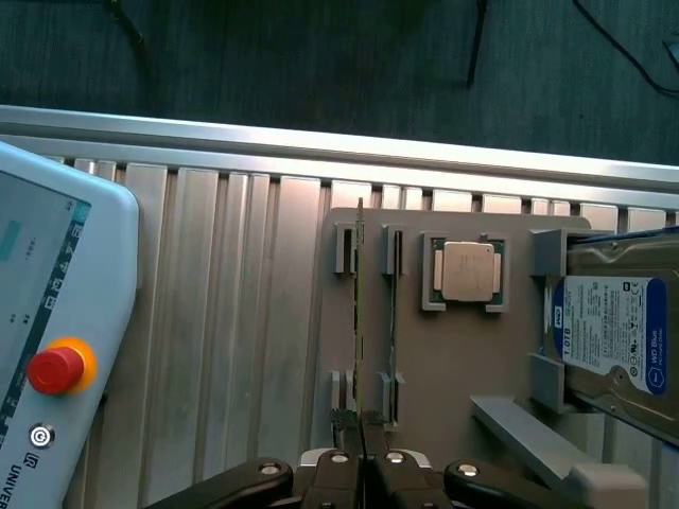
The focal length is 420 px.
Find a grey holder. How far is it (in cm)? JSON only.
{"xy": [446, 360], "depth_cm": 31.7}
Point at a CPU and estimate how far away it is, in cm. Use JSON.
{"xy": [469, 271], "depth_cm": 30.6}
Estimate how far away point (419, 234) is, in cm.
31.9
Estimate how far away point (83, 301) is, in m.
0.276
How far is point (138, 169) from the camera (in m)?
0.321
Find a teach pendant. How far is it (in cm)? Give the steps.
Location: (42, 265)
Endpoints: (69, 168), (69, 484)
Apparent span = 484 - 168 = 316 px
Actual span ≈ 21.5 cm
Distance = focal length · actual span / apparent span = 420 · 21.5 / 316 = 28.6 cm
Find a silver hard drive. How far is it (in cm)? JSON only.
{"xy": [611, 339], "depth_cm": 24.0}
